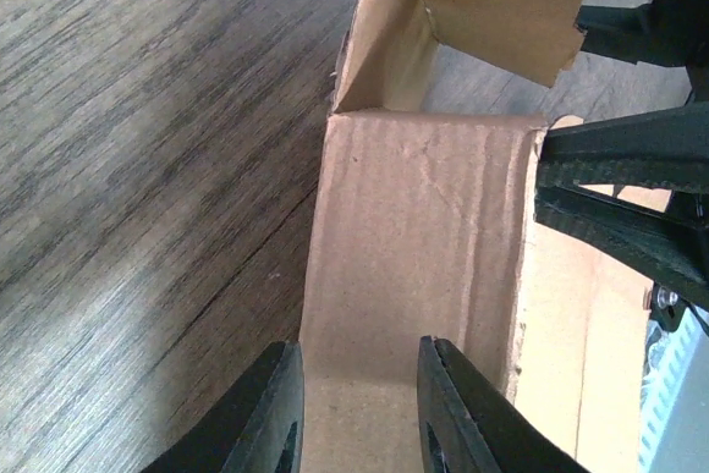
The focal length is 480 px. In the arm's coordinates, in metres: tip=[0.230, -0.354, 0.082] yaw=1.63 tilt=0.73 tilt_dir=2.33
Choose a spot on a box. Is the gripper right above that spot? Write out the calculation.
Box: at (422, 249)
Spot straight below the gripper: (334, 354)
Offset right in the image ≈ 0.014 m
Offset up in the image ≈ 0.023 m
Image right, in the arm's axes = (cos(yaw), sin(yaw)) = (cos(1.63), sin(1.63)) = (-0.059, 0.998)
Image up, in the arm's axes = (-sin(yaw), cos(yaw)) = (-0.998, -0.059)
Move = offset right × image right + offset up × image up = 0.014 × (-0.059, 0.998) + 0.023 × (-0.998, -0.059) = (-0.024, 0.013) m
New position = tip + move = (0.230, -0.354) + (-0.024, 0.013) = (0.206, -0.341) m
Distance to move = √((-0.024)² + 0.013²) = 0.027 m
Lined up (within 0.02 m)? 0.027 ≥ 0.02, so no
